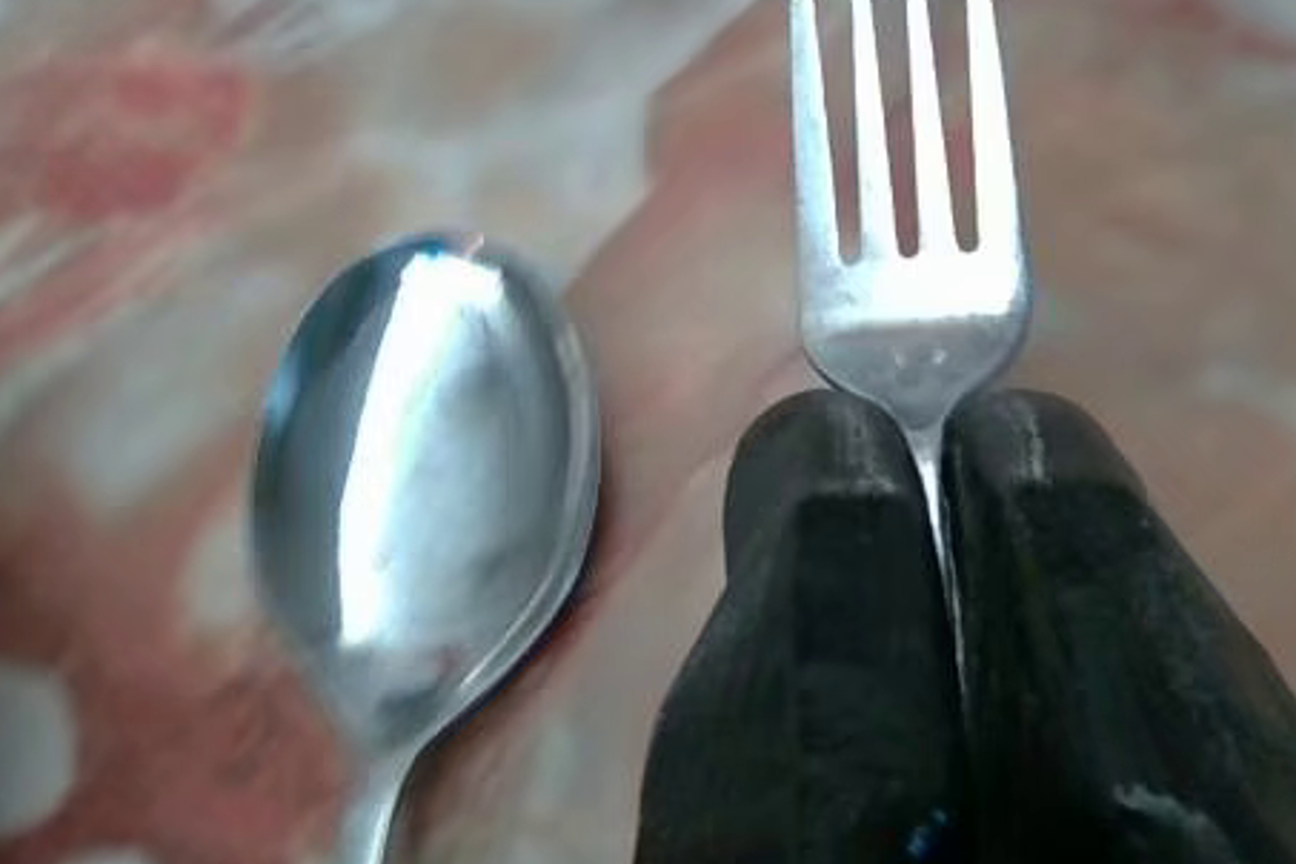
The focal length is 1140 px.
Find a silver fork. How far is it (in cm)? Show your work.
Location: (911, 333)
Opposite edges: (800, 273), (1021, 245)
Size in the image = √((1021 − 800)² + (273 − 245)²) = 223 px
Physical size ≈ 2.6 cm
Depth = focal length × physical size / size in the image = 1140 × 2.6 / 223 = 13.3 cm
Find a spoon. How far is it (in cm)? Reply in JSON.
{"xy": [427, 462], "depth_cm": 12.2}
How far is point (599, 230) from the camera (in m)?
0.168
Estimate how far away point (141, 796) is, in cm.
12.7
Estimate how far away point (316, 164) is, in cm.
18.0
